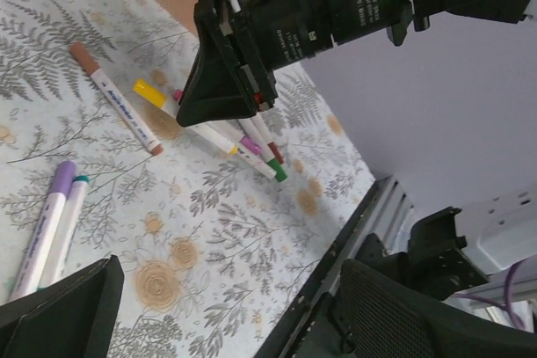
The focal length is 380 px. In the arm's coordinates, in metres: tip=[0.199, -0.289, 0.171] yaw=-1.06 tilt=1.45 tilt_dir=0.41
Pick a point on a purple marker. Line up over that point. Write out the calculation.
Purple marker: pixel (36, 255)
Where the gripper would land: (78, 336)
Gap right in the image ≈ -0.042 m
Gap up in the image ≈ 0.044 m
Image right, in the arm's axes = (cos(yaw), sin(yaw)) = (cos(-1.06), sin(-1.06)) = (0.489, -0.872)
Image up, in the arm's axes = (-sin(yaw), cos(yaw)) = (0.872, 0.489)
Move = gap right × image right + gap up × image up = -0.042 × (0.489, -0.872) + 0.044 × (0.872, 0.489) = (0.018, 0.058) m
Target = tip + move = (0.199, -0.289) + (0.018, 0.058) = (0.217, -0.231) m
Distance to move = √(0.018² + 0.058²) = 0.061 m
Lined up before moving (within 0.02 m)? 0.061 ≥ 0.02, so no
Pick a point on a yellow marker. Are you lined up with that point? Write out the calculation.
Yellow marker: pixel (145, 90)
Where the gripper would land: (78, 336)
Gap right in the image ≈ 0.006 m
Gap up in the image ≈ 0.228 m
Image right, in the arm's axes = (cos(yaw), sin(yaw)) = (cos(-1.06), sin(-1.06)) = (0.489, -0.872)
Image up, in the arm's axes = (-sin(yaw), cos(yaw)) = (0.872, 0.489)
Move = gap right × image right + gap up × image up = 0.006 × (0.489, -0.872) + 0.228 × (0.872, 0.489) = (0.202, 0.106) m
Target = tip + move = (0.199, -0.289) + (0.202, 0.106) = (0.401, -0.183) m
Distance to move = √(0.202² + 0.106²) = 0.228 m
Lined up (within 0.02 m)? 0.228 ≥ 0.02, so no
